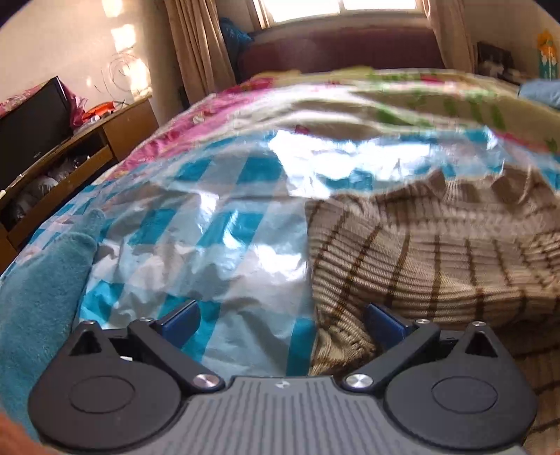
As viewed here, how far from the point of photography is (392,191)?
0.238 meters

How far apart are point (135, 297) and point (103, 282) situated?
62 mm

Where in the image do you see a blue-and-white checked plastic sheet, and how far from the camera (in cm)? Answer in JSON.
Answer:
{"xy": [217, 224], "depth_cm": 25.7}

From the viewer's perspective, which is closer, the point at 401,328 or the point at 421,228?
the point at 401,328

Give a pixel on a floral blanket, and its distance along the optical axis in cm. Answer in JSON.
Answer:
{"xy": [350, 95], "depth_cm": 52.4}

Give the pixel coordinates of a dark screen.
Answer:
[35,140]

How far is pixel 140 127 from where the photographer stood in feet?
3.582

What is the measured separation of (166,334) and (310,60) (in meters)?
2.067

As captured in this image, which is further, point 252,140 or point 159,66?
point 159,66

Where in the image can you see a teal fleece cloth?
(42, 291)

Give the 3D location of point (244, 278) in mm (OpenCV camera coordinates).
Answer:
(-29, 26, 198)

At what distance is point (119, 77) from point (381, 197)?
78.90 inches

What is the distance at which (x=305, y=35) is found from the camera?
1.503 meters

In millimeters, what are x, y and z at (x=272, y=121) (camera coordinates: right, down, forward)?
(-20, -236, 464)

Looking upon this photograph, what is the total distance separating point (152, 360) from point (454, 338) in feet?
0.352

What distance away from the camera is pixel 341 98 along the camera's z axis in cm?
49.5

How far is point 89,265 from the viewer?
0.253 metres

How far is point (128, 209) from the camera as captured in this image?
32.2 cm

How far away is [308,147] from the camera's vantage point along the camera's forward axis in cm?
36.8

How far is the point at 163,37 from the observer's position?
1524 mm

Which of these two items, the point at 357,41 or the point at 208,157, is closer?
the point at 208,157
